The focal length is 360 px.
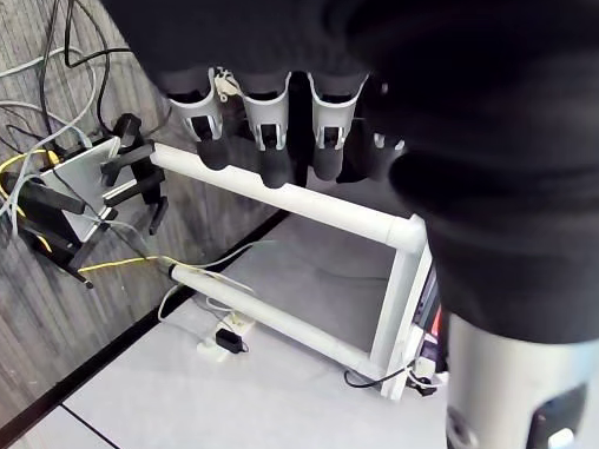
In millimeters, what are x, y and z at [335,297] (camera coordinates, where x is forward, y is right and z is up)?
(1067, 112, -224)

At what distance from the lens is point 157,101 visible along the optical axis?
2.772 feet

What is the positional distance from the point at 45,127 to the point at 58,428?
0.602 metres

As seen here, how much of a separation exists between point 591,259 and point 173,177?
0.964 metres

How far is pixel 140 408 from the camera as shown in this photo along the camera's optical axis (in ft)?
2.575

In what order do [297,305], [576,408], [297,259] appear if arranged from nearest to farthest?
[576,408], [297,305], [297,259]

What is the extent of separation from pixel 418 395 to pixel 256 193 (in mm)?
613

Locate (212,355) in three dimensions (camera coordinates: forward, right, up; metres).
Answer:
(0.902, -0.218, -0.334)

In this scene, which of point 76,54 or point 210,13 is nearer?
point 210,13

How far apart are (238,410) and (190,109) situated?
80.4cm

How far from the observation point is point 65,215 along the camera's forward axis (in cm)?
67.5

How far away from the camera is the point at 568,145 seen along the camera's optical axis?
2.38 inches

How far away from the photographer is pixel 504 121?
0.206ft

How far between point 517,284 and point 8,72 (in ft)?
2.489

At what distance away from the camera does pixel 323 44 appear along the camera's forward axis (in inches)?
3.30

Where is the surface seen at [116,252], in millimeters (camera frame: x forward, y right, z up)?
(854, -432, -68)

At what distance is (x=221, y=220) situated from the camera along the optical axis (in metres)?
1.171

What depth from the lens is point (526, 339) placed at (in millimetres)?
94

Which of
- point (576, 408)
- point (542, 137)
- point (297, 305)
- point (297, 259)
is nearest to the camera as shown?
point (542, 137)

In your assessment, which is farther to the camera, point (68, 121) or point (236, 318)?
point (236, 318)

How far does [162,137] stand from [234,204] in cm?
37.7

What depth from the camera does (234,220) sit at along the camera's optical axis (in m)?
1.240

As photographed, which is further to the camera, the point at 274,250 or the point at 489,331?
the point at 274,250
